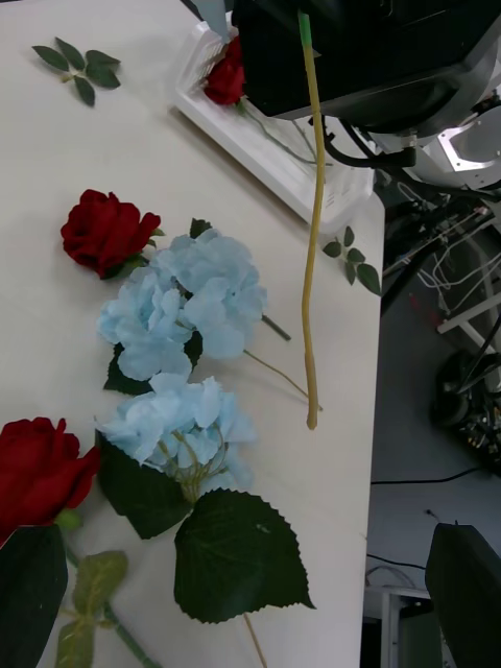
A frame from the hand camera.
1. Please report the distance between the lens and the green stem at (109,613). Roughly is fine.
Seen from the camera, the green stem at (109,613) lies at a depth of 28 cm.
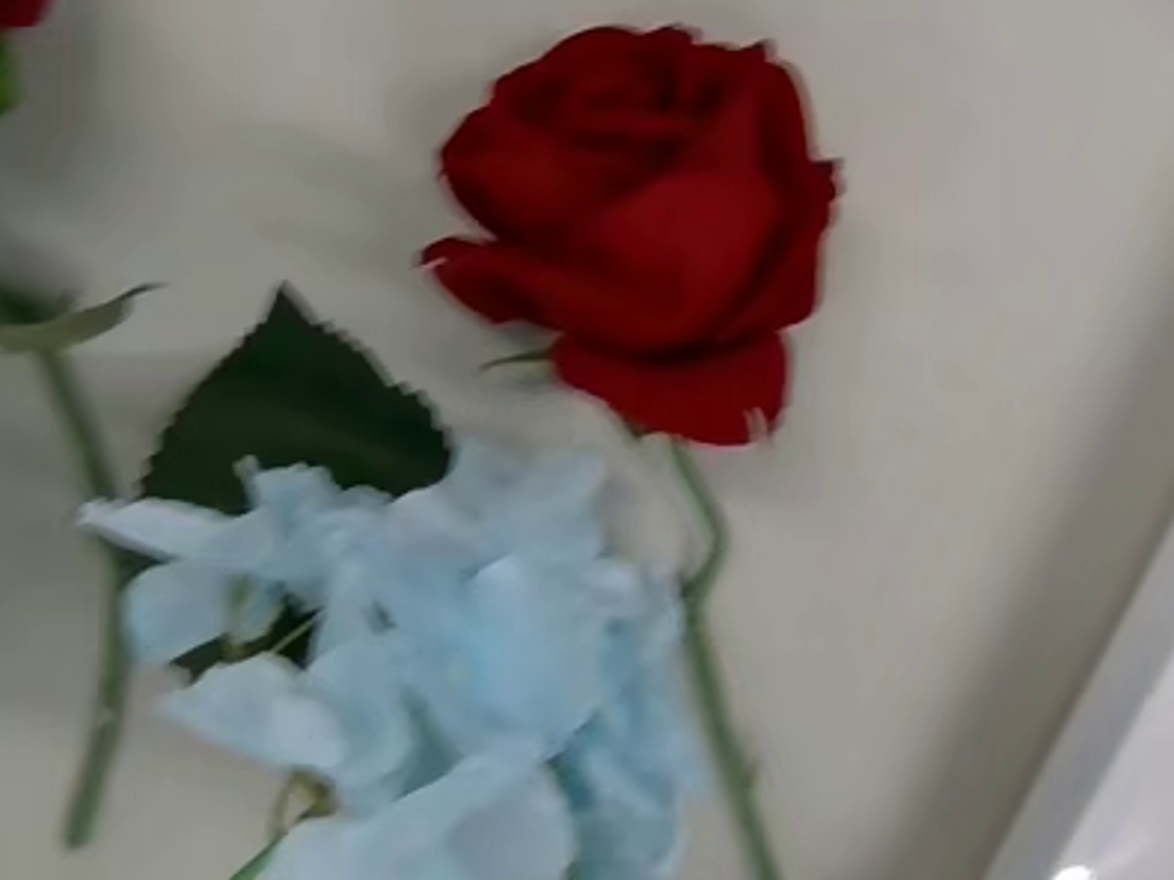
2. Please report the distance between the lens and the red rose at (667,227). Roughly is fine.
Seen from the camera, the red rose at (667,227) lies at a depth of 22 cm.
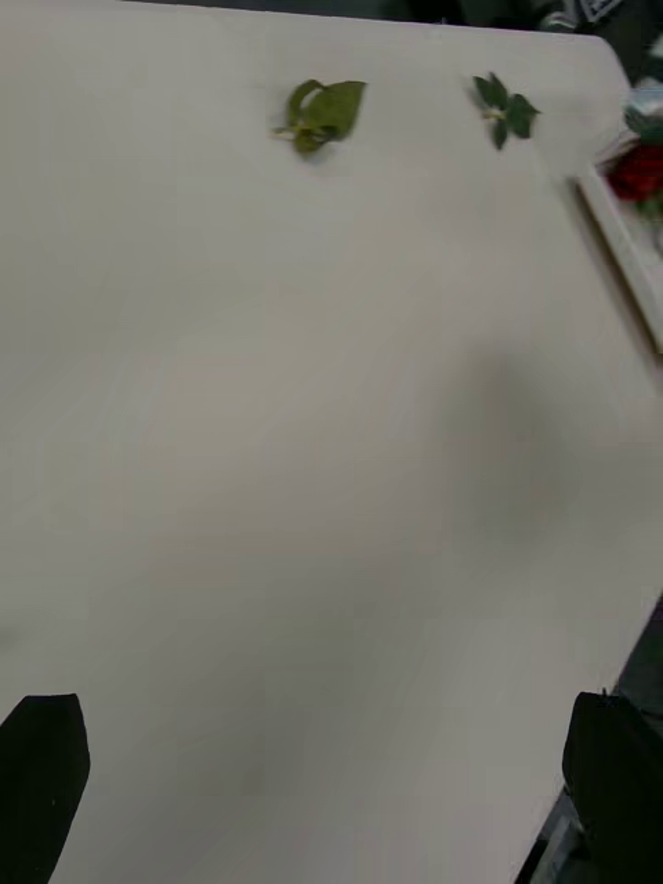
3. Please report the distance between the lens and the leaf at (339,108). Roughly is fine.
Seen from the camera, the leaf at (339,108) lies at a depth of 48 cm.
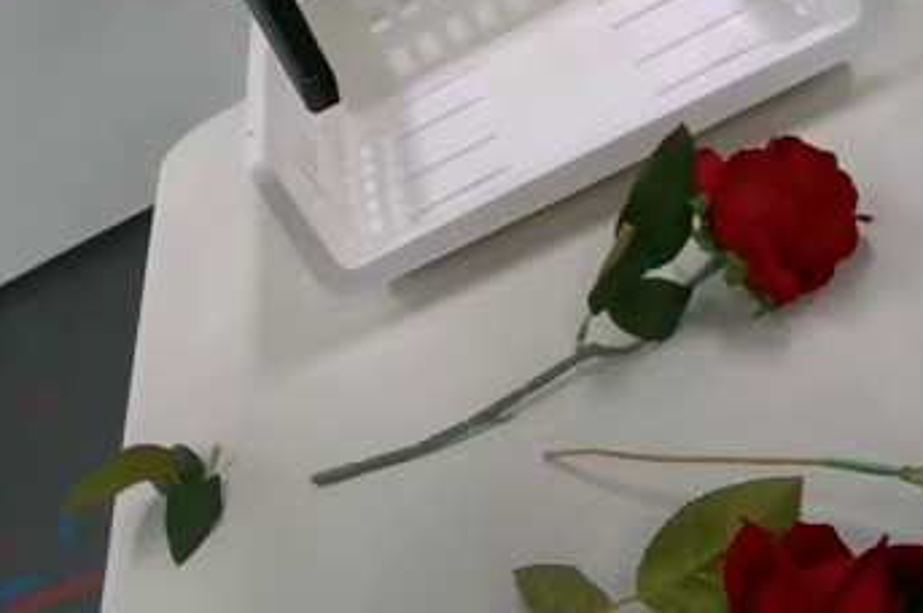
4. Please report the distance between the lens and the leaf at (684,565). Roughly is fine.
Seen from the camera, the leaf at (684,565) lies at a depth of 40 cm.
